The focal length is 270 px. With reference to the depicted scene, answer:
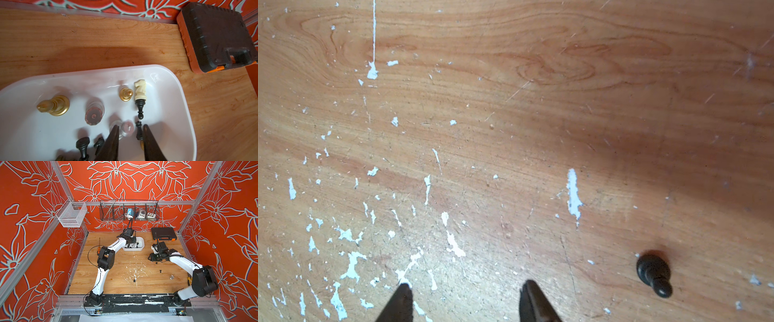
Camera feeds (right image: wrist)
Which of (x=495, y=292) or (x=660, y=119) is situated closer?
(x=660, y=119)

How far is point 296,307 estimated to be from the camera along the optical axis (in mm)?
235

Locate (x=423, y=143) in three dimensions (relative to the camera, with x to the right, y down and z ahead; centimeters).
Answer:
(-7.1, -1.2, 19.2)

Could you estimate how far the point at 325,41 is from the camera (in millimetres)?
204

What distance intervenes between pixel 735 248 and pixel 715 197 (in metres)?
0.025

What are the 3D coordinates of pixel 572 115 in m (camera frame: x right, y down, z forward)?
(0.032, -0.027, 0.171)

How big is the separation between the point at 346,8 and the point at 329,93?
0.070m

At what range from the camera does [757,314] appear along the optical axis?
6.39 inches

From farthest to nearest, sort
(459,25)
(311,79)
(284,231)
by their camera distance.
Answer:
1. (284,231)
2. (311,79)
3. (459,25)

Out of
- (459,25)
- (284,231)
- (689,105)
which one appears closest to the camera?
(689,105)

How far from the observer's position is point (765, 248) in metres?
0.159

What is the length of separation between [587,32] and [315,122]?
233 mm

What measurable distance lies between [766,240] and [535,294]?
13.3 cm

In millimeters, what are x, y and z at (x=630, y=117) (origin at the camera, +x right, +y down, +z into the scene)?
(63, -24, 165)

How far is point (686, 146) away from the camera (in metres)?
0.161

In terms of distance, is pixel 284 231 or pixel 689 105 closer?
pixel 689 105

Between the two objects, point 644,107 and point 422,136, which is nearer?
point 644,107

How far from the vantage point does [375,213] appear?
206 millimetres

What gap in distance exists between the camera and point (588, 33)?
0.540 ft

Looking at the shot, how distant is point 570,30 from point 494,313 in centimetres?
18.3

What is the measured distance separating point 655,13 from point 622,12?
16 millimetres

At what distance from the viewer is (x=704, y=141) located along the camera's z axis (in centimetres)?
15.9

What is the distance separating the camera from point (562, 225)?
0.582ft
